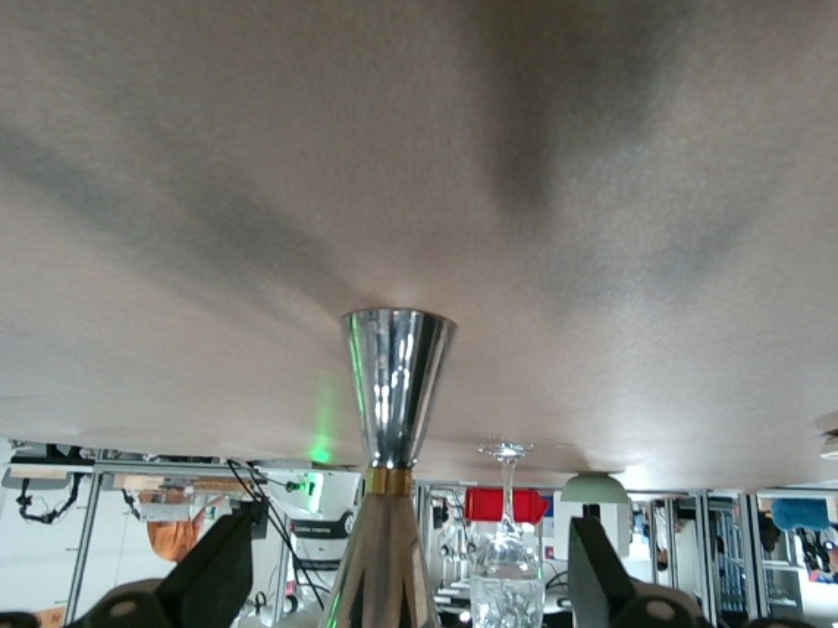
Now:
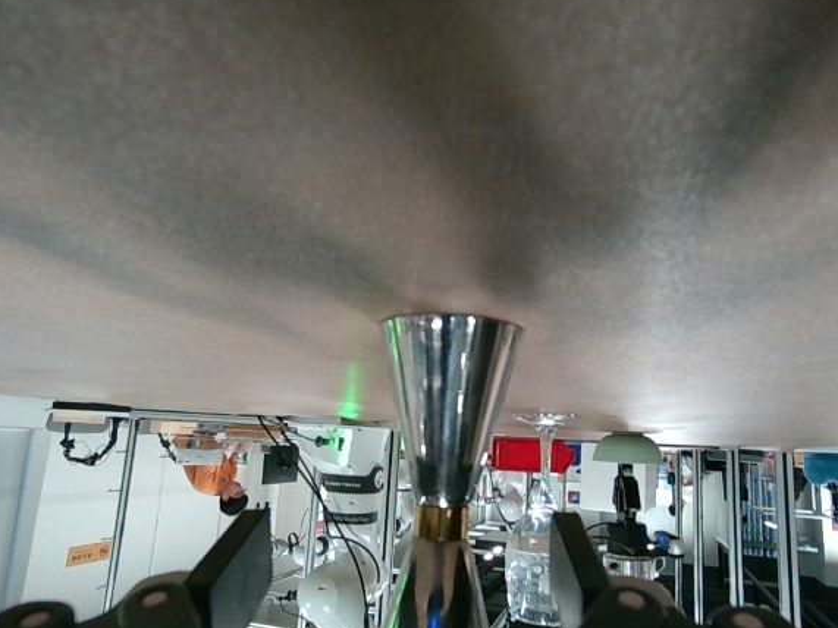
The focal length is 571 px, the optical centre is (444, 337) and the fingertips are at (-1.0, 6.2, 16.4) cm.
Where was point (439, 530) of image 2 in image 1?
[386, 487]
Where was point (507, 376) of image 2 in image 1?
[444, 359]
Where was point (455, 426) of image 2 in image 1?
[401, 398]
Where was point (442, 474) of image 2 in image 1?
[389, 440]
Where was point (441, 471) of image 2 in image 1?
[388, 437]
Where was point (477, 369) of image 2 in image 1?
[419, 350]
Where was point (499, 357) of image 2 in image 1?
[438, 342]
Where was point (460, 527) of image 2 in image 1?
[404, 484]
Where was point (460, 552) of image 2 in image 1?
[408, 512]
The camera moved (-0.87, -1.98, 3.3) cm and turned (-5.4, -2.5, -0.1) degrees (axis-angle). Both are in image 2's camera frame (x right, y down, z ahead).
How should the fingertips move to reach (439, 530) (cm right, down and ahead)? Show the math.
Same point in image 1: (386, 487)
Lens distortion: small
Corrected for the turn = (386, 487) rotated by (5.4, 2.5, 0.1) degrees = (412, 430)
Disparity in y = 430 - 530 = -100 px
Pixels from centre = 430 - 337 = 93 px
Depth = (focal length · move down - pixels from centre · move ahead) / disparity = (571 · (-1.98) - 93 · 3.3) / (-100) = (-1130.58 - 306.9) / (-100) = -1437.48 / (-100) = 14.4 cm
Right of the camera = (x - centre x) · depth / focal length = (439 - 444) · 14.4 / 571 = -0.1 cm
Down from the camera = (y - centre y) · depth / focal length = (530 - 337) · 14.4 / 571 = 4.9 cm
From the fingertips = (right, down, depth) - fingertips = (-0.1, 4.9, 14.4) - (-1.0, 6.2, 16.4) = (0.9, -1.3, -2.0) cm
Between the fingers? maybe
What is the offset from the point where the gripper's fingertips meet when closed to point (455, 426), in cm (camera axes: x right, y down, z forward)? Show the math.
Same point in image 1: (401, 398)
Lens distortion: small
Corrected for the turn = (401, 398) rotated by (5.4, 2.5, 0.1) degrees = (426, 344)
Disparity in y = 344 - 426 = -82 px
Pixels from centre = 344 - 337 = 7 px
Depth = (focal length · move down - pixels from centre · move ahead) / disparity = (571 · (-1.98) - 7 · 3.3) / (-82) = (-1130.58 - 23.1) / (-82) = -1153.68 / (-82) = 14.1 cm
Right of the camera = (x - centre x) · depth / focal length = (455 - 444) · 14.1 / 571 = 0.3 cm
Down from the camera = (y - centre y) · depth / focal length = (426 - 337) · 14.1 / 571 = 2.2 cm
From the fingertips = (right, down, depth) - fingertips = (0.3, 2.2, 14.1) - (-1.0, 6.2, 16.4) = (1.3, -4.0, -2.3) cm
Between the fingers? no
